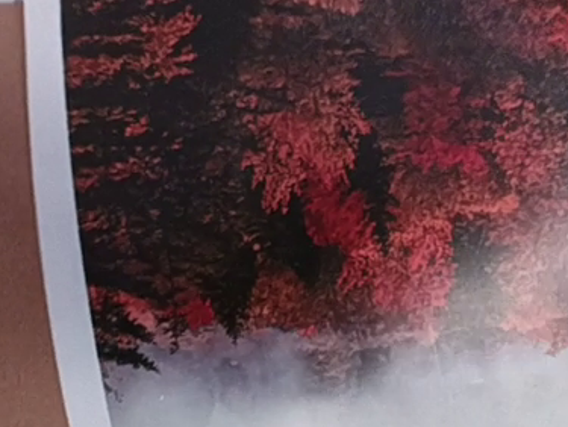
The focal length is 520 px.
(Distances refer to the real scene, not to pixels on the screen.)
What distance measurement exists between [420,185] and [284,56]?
0.077 m

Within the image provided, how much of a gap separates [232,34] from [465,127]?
10.6 cm

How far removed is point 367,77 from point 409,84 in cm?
1.8

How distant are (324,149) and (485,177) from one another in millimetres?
67

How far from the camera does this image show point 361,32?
0.704 ft

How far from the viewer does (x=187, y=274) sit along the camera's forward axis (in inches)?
7.71

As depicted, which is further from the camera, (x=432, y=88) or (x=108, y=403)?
(x=432, y=88)

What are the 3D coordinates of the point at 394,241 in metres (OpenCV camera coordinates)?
(0.043, 0.011, 0.197)

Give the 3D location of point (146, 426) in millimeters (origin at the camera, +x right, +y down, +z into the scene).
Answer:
(-54, 83, 184)

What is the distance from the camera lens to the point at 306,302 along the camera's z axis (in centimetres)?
19.7

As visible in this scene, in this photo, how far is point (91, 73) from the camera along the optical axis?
0.207 m

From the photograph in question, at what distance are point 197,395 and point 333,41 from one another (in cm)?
15.7

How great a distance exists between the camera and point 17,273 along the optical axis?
0.178m

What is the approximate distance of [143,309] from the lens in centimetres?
19.1

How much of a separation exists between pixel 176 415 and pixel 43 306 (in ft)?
0.221

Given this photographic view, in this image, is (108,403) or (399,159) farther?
(399,159)

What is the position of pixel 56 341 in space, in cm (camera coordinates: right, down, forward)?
(-8.6, 4.8, 17.9)

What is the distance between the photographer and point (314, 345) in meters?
0.199

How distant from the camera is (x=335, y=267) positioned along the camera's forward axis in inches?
7.71

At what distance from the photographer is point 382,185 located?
201 mm
